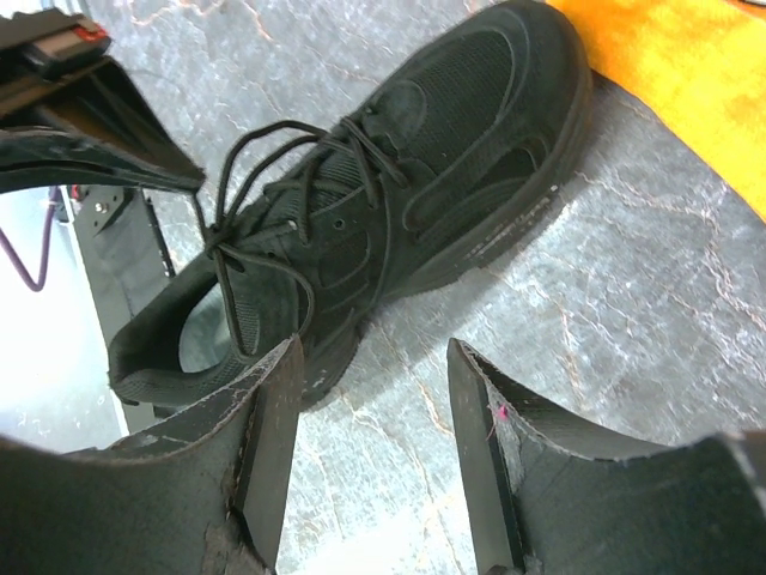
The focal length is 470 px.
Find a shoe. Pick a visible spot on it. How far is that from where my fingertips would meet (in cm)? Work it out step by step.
Where the fingertips would meet: pixel (374, 354), depth ~ 14.9 cm
Shoe: pixel (426, 182), depth ~ 19.1 cm
Forward = object depth - fingertip depth = 19.1 - 14.9 = 4.2 cm
Right of the fingertips ~ 2.1 cm
Down from the fingertips ~ -6.4 cm
Distance = sqrt(forward**2 + right**2 + down**2) = sqrt(4.2**2 + 2.1**2 + (-6.4)**2) = 7.9 cm
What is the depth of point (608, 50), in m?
0.206
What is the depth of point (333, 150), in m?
0.205
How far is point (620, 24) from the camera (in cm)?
19.5
